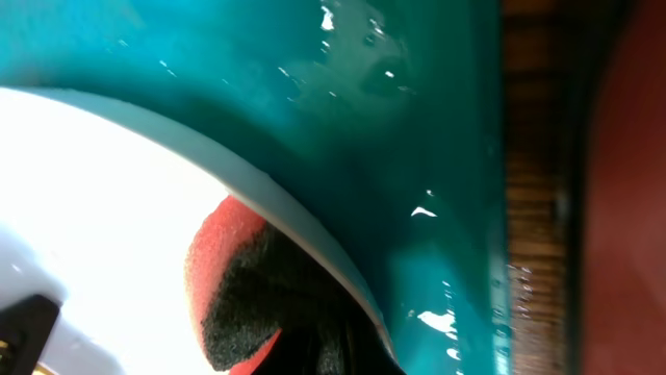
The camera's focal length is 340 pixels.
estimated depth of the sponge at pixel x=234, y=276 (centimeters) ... 10.9
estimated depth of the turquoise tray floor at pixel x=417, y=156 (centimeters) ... 8.3
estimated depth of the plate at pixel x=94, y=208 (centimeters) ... 12.6
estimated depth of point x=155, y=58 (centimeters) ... 9.2
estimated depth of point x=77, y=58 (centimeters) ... 9.8
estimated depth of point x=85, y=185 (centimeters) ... 12.0
